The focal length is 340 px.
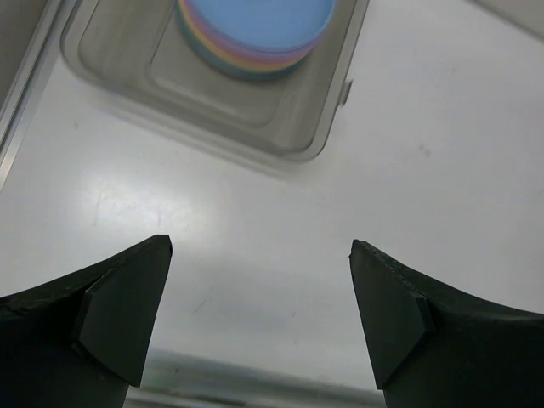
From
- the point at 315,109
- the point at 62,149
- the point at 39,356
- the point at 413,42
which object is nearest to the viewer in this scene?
the point at 39,356

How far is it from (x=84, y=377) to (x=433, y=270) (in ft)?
1.743

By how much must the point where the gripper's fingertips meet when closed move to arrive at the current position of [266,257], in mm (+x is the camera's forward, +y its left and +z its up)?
(303, 1, -52)

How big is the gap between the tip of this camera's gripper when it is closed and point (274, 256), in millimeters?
310

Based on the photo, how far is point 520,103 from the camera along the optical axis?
595mm

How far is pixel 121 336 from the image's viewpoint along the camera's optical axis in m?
0.103

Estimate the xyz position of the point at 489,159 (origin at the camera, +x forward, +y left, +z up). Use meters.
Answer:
(0.566, -0.372, 0.082)

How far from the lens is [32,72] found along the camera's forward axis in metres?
0.399

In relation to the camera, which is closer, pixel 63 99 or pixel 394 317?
pixel 394 317

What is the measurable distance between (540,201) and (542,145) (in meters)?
0.103

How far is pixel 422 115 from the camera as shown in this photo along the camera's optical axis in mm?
537

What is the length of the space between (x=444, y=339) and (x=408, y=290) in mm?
19

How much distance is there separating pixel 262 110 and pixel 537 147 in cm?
51.2

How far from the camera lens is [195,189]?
0.435 m

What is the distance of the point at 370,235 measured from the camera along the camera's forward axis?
0.495 metres

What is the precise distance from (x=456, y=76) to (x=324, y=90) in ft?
0.826

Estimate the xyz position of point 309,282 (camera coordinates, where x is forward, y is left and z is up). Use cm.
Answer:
(46.5, -5.3, -10.5)

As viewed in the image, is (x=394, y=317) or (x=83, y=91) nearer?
(x=394, y=317)

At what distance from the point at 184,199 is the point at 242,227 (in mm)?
84

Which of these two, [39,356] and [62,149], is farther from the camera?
[62,149]

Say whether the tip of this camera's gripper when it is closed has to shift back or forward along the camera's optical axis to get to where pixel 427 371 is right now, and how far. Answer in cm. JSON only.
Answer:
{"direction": "back", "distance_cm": 7.5}

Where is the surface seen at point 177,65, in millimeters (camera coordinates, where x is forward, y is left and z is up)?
(440, 126, 187)

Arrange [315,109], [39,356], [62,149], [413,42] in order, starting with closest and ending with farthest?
[39,356] → [62,149] → [315,109] → [413,42]

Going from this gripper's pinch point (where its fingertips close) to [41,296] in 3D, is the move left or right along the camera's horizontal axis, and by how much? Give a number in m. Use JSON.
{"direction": "left", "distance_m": 0.049}

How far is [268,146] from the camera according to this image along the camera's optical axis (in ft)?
1.524

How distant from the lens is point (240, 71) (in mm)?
454

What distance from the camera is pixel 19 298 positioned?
7.7cm
